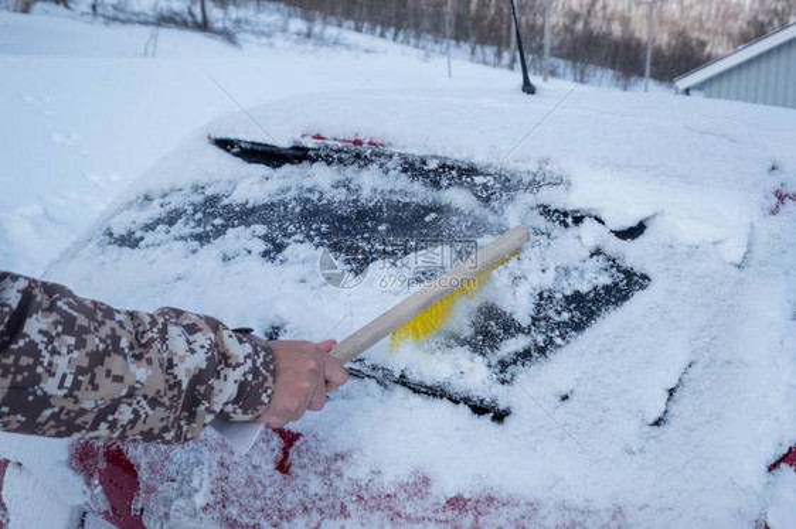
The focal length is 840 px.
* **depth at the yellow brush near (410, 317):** 887 millimeters
